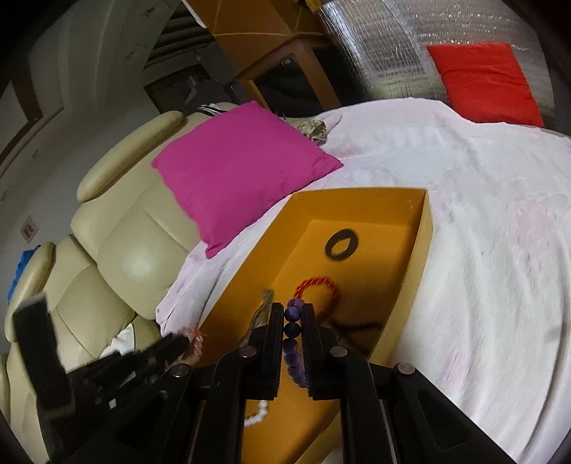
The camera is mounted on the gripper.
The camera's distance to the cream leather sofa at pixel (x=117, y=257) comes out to 481 mm.
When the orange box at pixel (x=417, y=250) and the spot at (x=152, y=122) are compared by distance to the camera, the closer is the orange box at pixel (x=417, y=250).
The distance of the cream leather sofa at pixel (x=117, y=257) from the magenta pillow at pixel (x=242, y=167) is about 429 mm.
